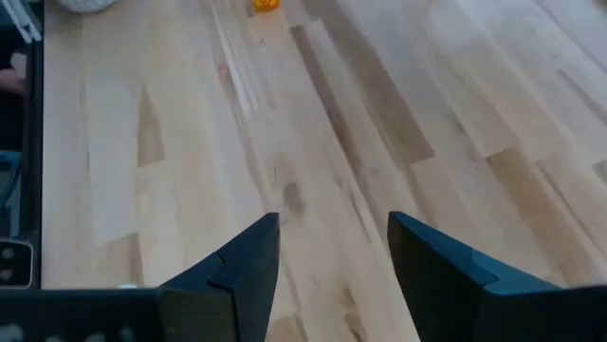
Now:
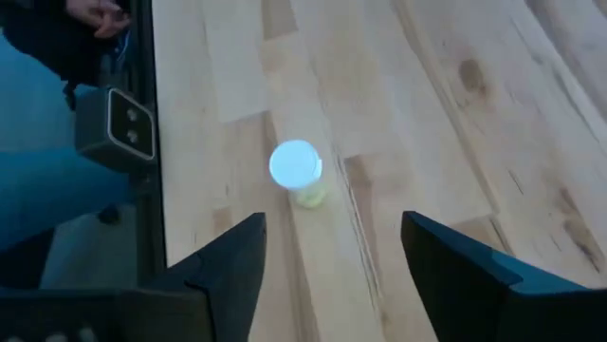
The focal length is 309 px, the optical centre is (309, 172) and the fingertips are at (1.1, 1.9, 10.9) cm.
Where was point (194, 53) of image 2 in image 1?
[79, 178]
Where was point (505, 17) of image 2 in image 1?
[320, 147]
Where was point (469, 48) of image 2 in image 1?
[292, 173]
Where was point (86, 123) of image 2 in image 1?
out of view
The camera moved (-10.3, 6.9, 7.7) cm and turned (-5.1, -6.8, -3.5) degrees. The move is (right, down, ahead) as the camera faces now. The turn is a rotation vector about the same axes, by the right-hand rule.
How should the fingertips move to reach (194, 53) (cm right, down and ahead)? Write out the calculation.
In image 1: (79, 178)
Lens distortion: small
Without the rotation = (79, 178) rotated by (5.1, 6.8, 3.5) degrees = (132, 139)
Parallax in y = 139 - 53 = 86 px
Pixels from centre = 139 - 172 = -33 px
Depth = (focal length × move down - pixels from centre × move ahead) / parallax = (309 × 6.9 - (-33) × 7.7) / 86 = (2132.1 - (-254.1)) / 86 = 2386.2 / 86 = 27.7 cm
Right of the camera ≈ -10.4 cm
Down from the camera ≈ -10.8 cm
From the fingertips = (right, down, depth) - fingertips = (-10.4, -10.8, 27.7) - (1.1, 1.9, 10.9) = (-11.5, -12.7, 16.8) cm
Between the fingers? no
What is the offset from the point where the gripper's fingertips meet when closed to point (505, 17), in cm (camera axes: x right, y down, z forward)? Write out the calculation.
In image 1: (320, 147)
Lens distortion: small
Without the rotation = (320, 147) rotated by (5.1, 6.8, 3.5) degrees = (360, 120)
Parallax in x = 360 - 505 = -145 px
Pixels from centre = 360 - 309 = 51 px
Depth = (focal length × move right - pixels from centre × move ahead) / parallax = (309 × (-10.3) - 51 × 7.7) / (-145) = (-3182.7 - 392.7) / (-145) = -3575.4 / (-145) = 24.7 cm
Right of the camera ≈ 15.9 cm
Down from the camera ≈ -12.6 cm
From the fingertips = (right, down, depth) - fingertips = (15.9, -12.6, 24.7) - (1.1, 1.9, 10.9) = (14.8, -14.5, 13.8) cm
Between the fingers? no
